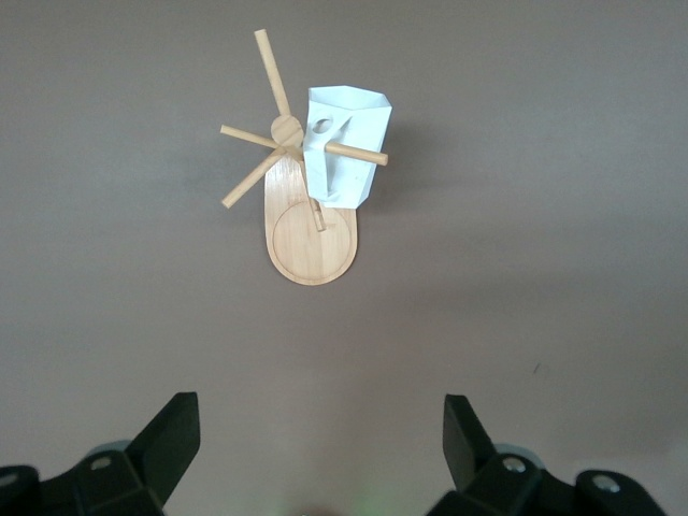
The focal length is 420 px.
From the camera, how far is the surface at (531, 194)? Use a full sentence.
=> In this image, the depth of the surface at (531, 194) is roughly 641mm.
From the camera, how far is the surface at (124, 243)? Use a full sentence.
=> In this image, the depth of the surface at (124, 243) is roughly 636mm.
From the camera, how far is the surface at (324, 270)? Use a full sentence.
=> In this image, the depth of the surface at (324, 270) is roughly 642mm.
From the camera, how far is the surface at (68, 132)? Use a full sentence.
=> In this image, the depth of the surface at (68, 132) is roughly 608mm.
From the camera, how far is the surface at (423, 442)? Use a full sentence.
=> In this image, the depth of the surface at (423, 442) is roughly 704mm.
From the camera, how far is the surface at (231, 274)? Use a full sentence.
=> In this image, the depth of the surface at (231, 274) is roughly 649mm.
